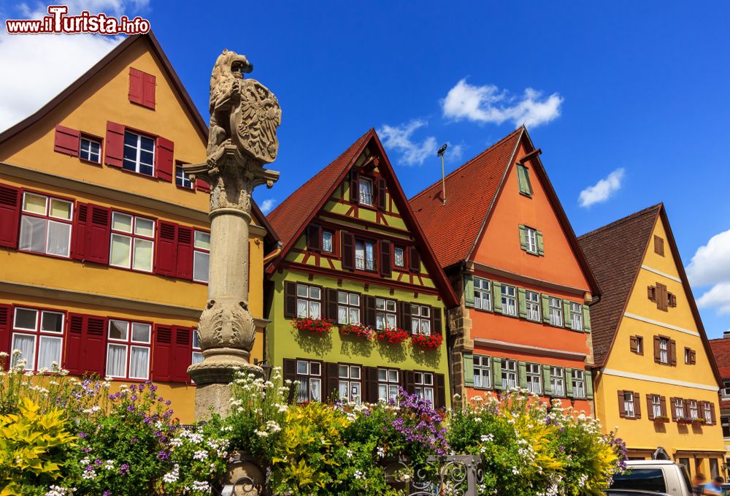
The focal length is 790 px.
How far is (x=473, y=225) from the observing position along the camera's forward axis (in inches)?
1021

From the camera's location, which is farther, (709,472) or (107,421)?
(709,472)

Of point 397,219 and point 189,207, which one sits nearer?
point 189,207

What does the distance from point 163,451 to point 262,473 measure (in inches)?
42.1

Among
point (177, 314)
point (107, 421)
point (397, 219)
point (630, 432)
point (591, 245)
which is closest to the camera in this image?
point (107, 421)

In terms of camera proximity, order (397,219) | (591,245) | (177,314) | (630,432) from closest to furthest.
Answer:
(177,314)
(397,219)
(630,432)
(591,245)

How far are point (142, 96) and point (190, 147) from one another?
168 cm

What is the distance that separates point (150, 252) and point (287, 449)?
11.5 metres

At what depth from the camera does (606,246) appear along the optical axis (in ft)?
113

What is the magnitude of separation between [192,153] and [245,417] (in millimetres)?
12830

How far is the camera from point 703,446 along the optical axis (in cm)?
3331

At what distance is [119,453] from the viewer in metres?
7.38

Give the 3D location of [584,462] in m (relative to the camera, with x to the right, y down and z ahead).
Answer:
(3.29, 3.22, 11.89)

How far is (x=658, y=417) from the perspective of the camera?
30.6 metres

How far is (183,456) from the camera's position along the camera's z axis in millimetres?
7656

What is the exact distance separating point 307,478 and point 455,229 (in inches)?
754

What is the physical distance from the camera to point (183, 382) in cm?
1812

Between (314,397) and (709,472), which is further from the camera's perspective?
(709,472)

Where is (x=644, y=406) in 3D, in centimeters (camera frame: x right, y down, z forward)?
(1070, 605, 3030)

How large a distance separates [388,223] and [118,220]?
8.67m

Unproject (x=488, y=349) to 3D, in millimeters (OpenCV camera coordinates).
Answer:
(3862, 3167, 24750)

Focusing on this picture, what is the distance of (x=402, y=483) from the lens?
9375 millimetres

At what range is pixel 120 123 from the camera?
18.6 m
